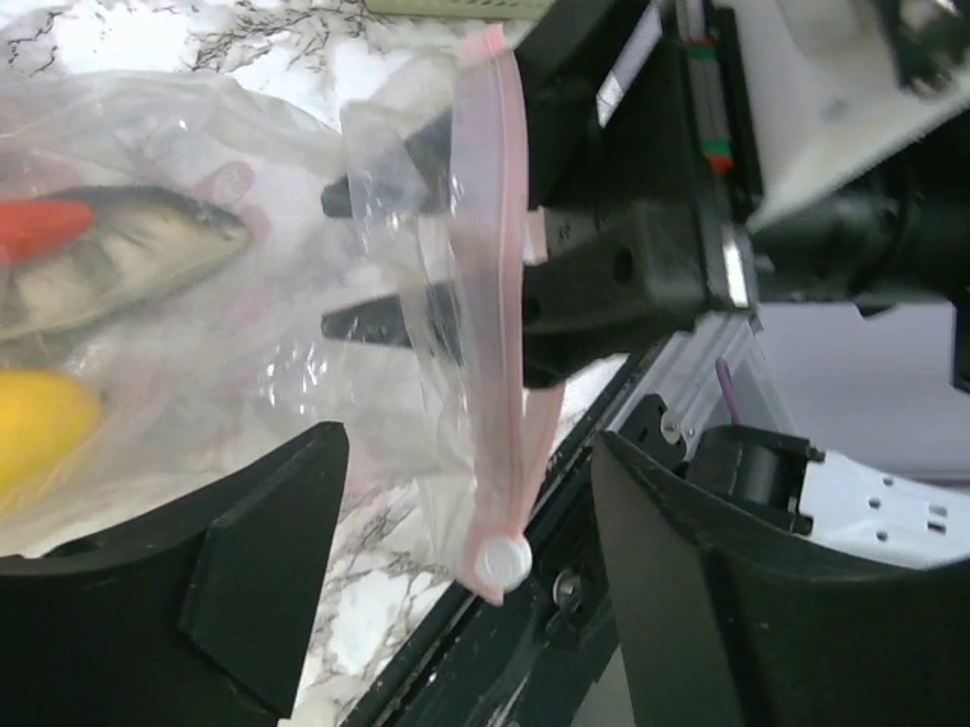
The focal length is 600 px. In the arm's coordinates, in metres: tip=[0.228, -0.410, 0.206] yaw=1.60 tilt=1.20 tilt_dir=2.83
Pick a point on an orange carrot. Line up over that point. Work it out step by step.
Orange carrot: pixel (35, 226)
Where the gripper would land: (227, 465)
Error right in the image ≈ -0.088 m
Error up in the image ≈ 0.087 m
Image right, in the arm's axes = (cos(yaw), sin(yaw)) = (cos(1.60), sin(1.60)) = (-0.029, 1.000)
Image up, in the arm's axes = (-sin(yaw), cos(yaw)) = (-1.000, -0.029)
Move = error right × image right + error up × image up = -0.088 × (-0.029, 1.000) + 0.087 × (-1.000, -0.029) = (-0.084, -0.091) m
Goal = tip + move = (0.228, -0.410) + (-0.084, -0.091) = (0.144, -0.501) m
Length of the move = √((-0.084)² + (-0.091)²) = 0.124 m
Already lined up (within 0.02 m)? 0.124 ≥ 0.02, so no
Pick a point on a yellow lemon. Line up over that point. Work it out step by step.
Yellow lemon: pixel (49, 409)
Where the gripper would land: (227, 465)
Error right in the image ≈ -0.077 m
Error up in the image ≈ 0.016 m
Image right, in the arm's axes = (cos(yaw), sin(yaw)) = (cos(1.60), sin(1.60)) = (-0.029, 1.000)
Image up, in the arm's axes = (-sin(yaw), cos(yaw)) = (-1.000, -0.029)
Move = error right × image right + error up × image up = -0.077 × (-0.029, 1.000) + 0.016 × (-1.000, -0.029) = (-0.014, -0.077) m
Goal = tip + move = (0.228, -0.410) + (-0.014, -0.077) = (0.214, -0.487) m
Length of the move = √((-0.014)² + (-0.077)²) = 0.078 m
Already lined up (within 0.02 m)? 0.078 ≥ 0.02, so no
